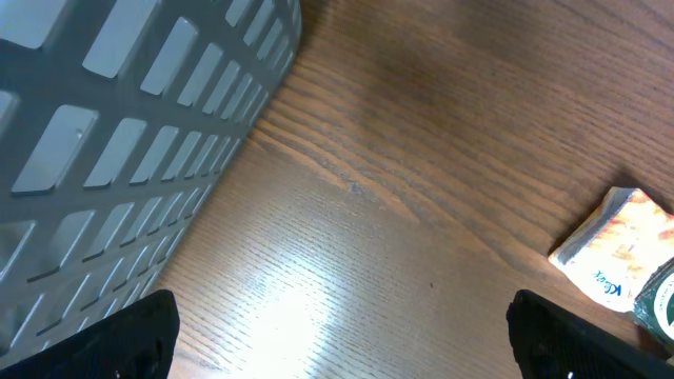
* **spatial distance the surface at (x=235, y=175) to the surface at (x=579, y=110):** 27.2 centimeters
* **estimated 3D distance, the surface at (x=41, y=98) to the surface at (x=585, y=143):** 31.0 centimeters
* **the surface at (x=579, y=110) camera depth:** 25.5 centimeters
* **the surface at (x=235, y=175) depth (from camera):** 28.0 centimeters
